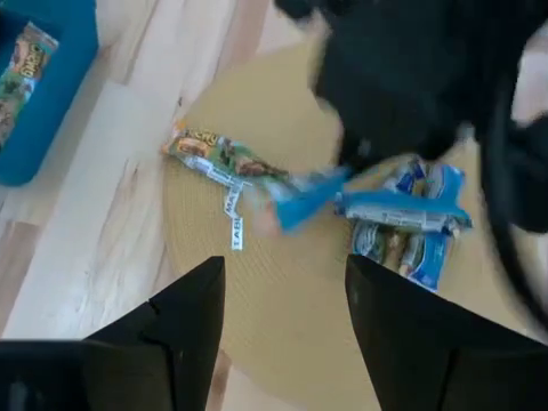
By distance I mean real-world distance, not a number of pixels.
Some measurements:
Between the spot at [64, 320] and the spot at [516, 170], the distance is 31 cm.
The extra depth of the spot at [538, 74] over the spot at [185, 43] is 9 cm.
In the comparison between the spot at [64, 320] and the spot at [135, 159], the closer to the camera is the spot at [64, 320].
